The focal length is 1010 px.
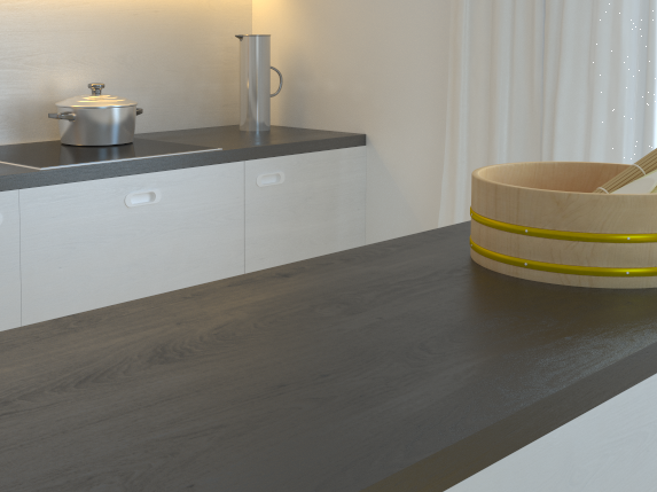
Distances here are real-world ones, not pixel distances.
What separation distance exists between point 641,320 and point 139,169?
1.83 metres

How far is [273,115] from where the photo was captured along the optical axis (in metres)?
3.91

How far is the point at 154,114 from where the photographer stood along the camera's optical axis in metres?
3.63

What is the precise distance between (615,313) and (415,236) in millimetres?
535

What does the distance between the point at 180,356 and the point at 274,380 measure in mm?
135

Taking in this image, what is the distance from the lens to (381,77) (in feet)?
11.6

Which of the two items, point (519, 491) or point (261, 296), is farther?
point (261, 296)

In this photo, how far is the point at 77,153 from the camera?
2.99 metres

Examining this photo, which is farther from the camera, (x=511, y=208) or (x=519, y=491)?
(x=511, y=208)

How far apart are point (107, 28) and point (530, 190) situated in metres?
2.27

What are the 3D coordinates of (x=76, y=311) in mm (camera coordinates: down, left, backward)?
(177, 690, -2804)

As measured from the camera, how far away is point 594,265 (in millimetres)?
1508

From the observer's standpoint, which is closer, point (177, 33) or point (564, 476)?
point (564, 476)

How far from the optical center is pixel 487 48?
315 centimetres

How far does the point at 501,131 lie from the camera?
3.12 meters

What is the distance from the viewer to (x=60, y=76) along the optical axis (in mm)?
3311

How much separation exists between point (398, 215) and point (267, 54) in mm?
756

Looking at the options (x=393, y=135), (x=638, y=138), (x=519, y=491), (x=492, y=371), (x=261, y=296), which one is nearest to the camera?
(x=519, y=491)

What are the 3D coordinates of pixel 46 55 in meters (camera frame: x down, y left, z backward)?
(-0.62, 0.93, -3.26)

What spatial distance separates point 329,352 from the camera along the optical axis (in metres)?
1.21

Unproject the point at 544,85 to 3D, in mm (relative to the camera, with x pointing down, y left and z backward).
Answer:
(-474, -638, -2990)

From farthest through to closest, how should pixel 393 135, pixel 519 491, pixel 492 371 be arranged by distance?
pixel 393 135, pixel 492 371, pixel 519 491

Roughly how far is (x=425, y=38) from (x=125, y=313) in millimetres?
2251
